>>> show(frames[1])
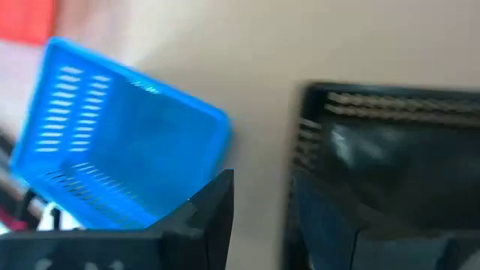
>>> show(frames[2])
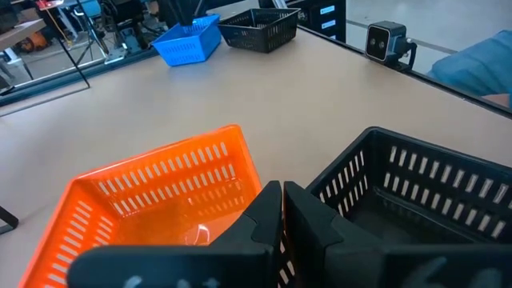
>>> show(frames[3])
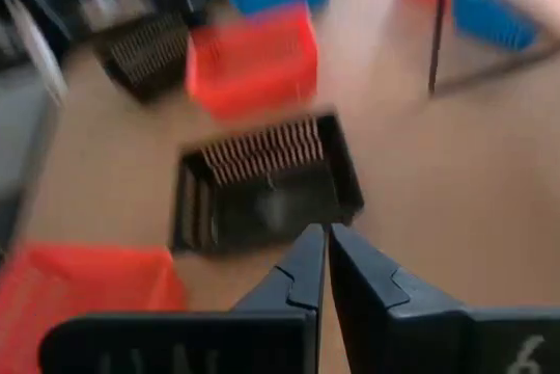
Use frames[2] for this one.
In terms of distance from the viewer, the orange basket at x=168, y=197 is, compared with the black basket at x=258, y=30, closer.
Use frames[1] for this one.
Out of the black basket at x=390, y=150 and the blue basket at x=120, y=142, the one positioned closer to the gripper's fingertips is the black basket.
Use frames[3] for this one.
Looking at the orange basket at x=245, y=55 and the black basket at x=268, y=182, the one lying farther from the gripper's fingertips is the orange basket.
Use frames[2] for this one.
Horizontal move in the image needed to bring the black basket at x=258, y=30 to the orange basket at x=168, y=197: left.
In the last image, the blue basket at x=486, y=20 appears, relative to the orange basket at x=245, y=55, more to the right.
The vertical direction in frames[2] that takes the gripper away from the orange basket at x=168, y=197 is up.
